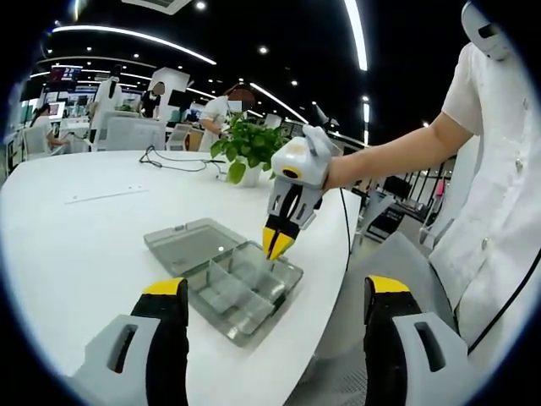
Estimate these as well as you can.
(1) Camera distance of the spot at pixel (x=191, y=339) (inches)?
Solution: About 5.9 in
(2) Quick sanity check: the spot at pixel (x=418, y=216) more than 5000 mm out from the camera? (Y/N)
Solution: N
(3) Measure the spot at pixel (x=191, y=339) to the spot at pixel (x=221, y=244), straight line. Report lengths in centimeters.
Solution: About 19.0 cm
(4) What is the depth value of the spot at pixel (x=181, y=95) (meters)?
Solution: About 2.943 m
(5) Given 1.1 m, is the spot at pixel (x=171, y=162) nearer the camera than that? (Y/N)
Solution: Y
